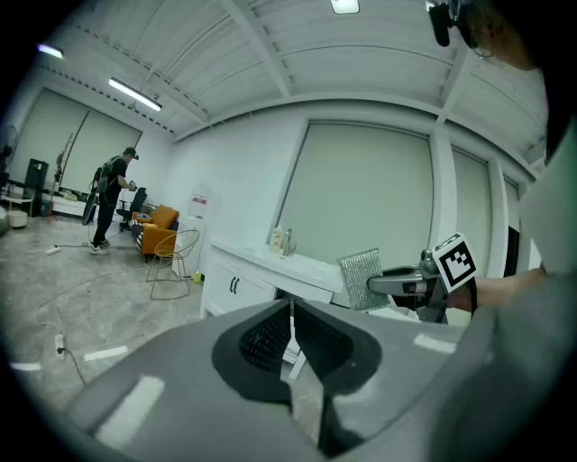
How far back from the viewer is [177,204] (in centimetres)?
213.6

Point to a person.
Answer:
[112, 195]

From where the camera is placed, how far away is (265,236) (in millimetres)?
1383

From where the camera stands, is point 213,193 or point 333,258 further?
point 213,193

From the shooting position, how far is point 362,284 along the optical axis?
0.808ft

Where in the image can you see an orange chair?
(159, 229)

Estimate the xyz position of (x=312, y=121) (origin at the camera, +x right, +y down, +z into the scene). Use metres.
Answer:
(0.304, -1.491, 1.547)

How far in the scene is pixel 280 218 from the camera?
4.996ft

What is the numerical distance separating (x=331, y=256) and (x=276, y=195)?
841 mm

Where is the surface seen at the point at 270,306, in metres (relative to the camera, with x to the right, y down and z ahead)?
(-0.014, 0.055, 0.091)

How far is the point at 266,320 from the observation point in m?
0.07

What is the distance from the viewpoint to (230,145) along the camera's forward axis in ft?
5.91

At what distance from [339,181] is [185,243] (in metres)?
2.02

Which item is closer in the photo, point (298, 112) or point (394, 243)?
point (394, 243)

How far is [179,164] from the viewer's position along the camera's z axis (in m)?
2.37

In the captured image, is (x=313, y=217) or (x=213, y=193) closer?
(x=313, y=217)

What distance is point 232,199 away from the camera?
63.43 inches

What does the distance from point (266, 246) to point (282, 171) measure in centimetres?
82.3

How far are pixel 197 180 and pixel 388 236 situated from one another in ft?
9.07
